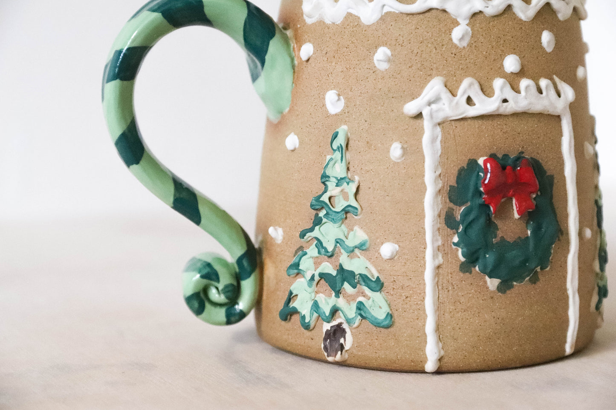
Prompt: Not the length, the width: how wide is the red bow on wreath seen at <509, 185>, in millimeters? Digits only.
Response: 16

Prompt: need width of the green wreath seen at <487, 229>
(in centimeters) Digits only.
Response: 2.6

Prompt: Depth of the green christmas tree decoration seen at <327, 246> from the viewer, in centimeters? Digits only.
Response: 30.5

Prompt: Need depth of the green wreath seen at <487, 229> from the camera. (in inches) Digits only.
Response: 11.6

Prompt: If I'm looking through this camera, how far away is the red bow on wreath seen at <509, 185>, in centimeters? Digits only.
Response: 29.3

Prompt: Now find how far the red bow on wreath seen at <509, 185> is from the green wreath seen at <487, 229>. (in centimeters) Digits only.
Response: 1.2

